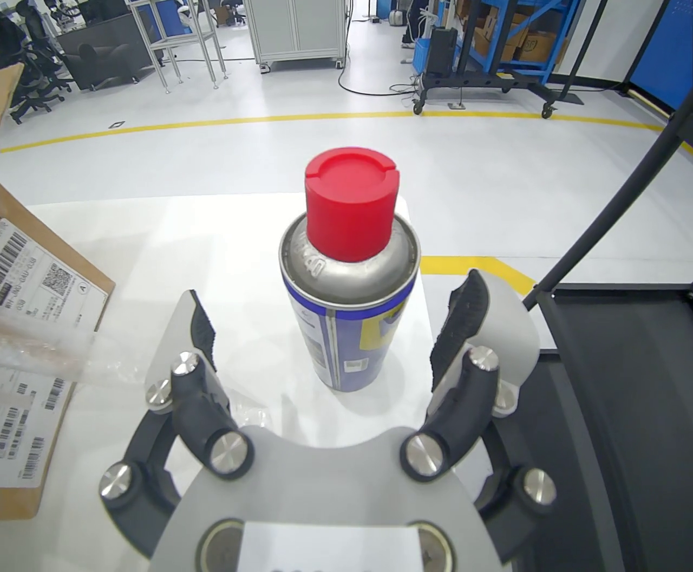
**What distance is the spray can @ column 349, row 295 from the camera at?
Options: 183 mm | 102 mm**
102 mm

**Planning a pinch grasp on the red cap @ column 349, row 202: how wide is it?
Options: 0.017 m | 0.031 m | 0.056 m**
0.031 m

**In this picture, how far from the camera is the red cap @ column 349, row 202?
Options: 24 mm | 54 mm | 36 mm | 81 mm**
81 mm

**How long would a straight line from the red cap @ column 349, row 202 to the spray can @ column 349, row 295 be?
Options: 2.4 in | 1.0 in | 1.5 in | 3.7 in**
1.5 in

